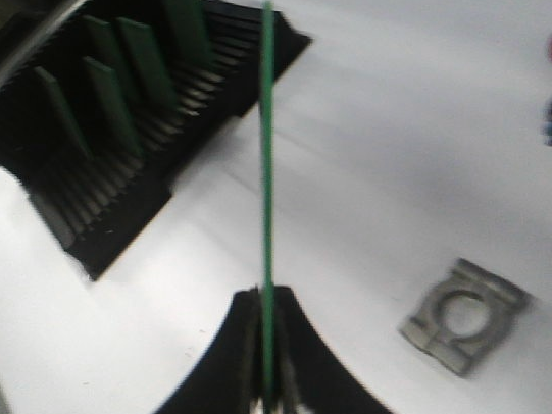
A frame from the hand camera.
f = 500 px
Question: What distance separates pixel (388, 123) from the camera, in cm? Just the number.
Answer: 35.7

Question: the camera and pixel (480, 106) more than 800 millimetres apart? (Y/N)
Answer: N

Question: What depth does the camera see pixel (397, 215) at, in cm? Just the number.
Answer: 31.8

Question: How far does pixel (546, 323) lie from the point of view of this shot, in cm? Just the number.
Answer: 25.5

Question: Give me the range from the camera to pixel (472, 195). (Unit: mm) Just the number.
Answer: 304

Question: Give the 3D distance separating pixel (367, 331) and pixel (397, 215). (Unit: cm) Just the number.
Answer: 7.5

